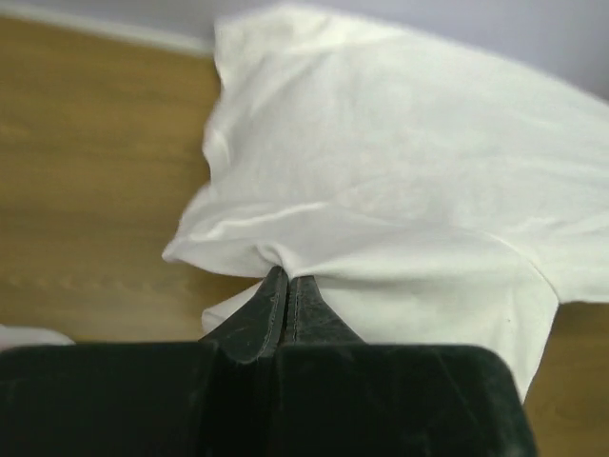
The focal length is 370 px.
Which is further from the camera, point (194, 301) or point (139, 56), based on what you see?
point (139, 56)

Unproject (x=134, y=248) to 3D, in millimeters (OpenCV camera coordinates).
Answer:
(-185, 15, 397)

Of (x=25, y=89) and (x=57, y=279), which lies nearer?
(x=57, y=279)

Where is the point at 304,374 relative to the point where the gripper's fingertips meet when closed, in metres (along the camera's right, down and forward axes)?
(0.006, -0.004, -0.118)

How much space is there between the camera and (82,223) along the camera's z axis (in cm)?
39.0

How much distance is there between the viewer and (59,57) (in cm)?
43.9

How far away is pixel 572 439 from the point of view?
47.6 centimetres

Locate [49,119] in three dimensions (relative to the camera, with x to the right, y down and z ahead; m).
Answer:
(-0.289, -0.128, 0.414)

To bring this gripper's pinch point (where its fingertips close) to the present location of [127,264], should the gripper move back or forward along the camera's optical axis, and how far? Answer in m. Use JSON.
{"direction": "forward", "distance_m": 0.240}

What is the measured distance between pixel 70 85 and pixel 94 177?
0.403 ft

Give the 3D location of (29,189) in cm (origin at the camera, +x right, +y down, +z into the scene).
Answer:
(-29.0, -4.6, 38.5)

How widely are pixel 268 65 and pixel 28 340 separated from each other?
37.1 centimetres

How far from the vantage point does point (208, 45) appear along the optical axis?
0.502 metres

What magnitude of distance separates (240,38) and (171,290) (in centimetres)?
32.1

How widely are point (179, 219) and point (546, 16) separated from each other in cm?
51.0

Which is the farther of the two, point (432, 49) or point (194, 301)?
point (432, 49)

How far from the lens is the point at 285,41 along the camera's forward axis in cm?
45.2

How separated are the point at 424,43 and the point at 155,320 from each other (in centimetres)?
44.6

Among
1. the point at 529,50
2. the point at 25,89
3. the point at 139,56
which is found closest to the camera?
the point at 25,89

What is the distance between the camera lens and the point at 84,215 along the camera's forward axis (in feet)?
1.287

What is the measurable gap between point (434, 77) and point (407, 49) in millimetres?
51

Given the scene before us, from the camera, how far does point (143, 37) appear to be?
479 millimetres

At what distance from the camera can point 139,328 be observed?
1.228 feet

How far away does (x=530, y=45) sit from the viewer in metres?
0.498

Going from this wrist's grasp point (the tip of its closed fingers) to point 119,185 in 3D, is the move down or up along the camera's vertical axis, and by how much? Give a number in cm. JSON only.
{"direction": "up", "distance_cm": 7.1}

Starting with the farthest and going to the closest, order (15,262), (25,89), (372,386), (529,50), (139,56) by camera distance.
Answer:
(529,50), (139,56), (25,89), (15,262), (372,386)

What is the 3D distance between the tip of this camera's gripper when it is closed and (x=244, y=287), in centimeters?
28.0
